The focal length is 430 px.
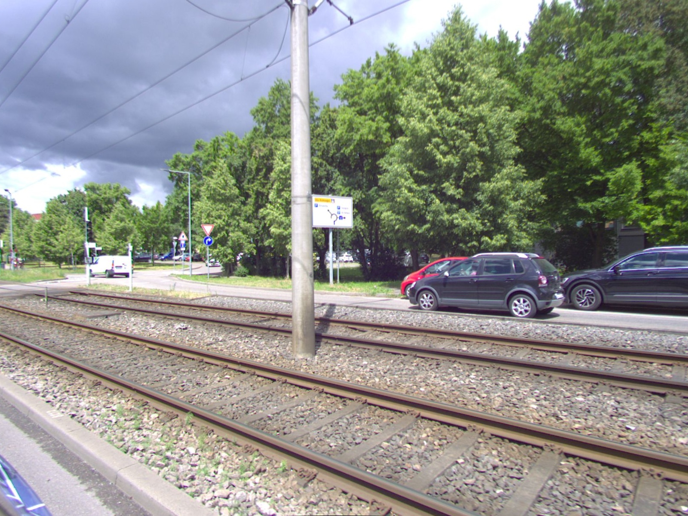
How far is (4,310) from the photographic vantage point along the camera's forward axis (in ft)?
47.1

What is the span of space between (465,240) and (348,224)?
6.00 metres

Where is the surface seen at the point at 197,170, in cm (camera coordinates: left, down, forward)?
(1406, -818, 4109)

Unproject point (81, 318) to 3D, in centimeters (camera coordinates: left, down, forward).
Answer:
(720, 162, 1173)

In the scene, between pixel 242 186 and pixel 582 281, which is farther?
pixel 242 186

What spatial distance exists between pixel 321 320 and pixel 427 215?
819cm

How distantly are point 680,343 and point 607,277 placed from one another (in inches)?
193

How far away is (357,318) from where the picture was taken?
10503mm

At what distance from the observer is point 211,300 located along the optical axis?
49.0ft

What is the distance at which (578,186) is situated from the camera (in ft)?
60.8

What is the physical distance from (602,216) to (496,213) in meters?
6.81

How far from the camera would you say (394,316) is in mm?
10335

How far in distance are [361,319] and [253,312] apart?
318cm

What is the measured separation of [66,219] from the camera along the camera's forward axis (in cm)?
5732

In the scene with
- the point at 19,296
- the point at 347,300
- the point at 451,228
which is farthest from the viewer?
the point at 19,296

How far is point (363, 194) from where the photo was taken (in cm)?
2818

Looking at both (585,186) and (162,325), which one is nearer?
(162,325)

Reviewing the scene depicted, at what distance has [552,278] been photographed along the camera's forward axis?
30.5ft

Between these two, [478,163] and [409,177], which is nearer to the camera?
[478,163]

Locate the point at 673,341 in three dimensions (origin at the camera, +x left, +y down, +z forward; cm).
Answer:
(-511, 126, 669)

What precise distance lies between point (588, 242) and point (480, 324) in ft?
67.0

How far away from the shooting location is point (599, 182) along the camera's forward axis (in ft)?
62.1

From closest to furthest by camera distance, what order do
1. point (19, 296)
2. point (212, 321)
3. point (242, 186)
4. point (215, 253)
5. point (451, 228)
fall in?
point (212, 321)
point (451, 228)
point (19, 296)
point (215, 253)
point (242, 186)
